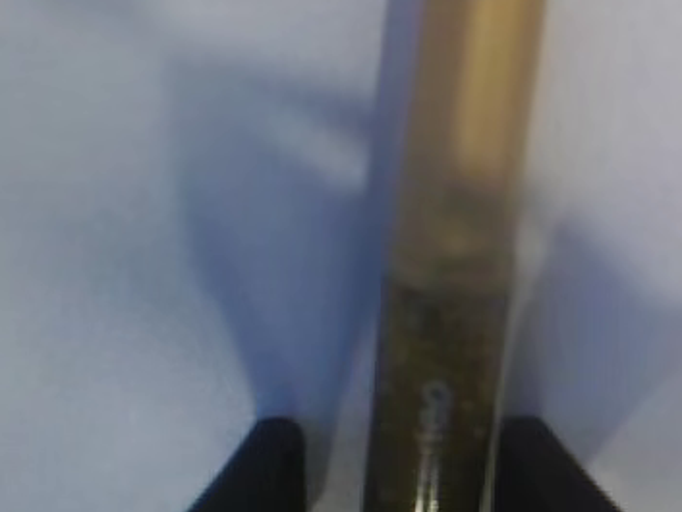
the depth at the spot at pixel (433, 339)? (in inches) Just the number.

3.9

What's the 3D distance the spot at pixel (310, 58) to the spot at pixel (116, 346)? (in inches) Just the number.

1.6

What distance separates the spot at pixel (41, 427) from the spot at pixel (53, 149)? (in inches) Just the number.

1.4

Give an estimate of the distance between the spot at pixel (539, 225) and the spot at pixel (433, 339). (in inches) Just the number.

0.7

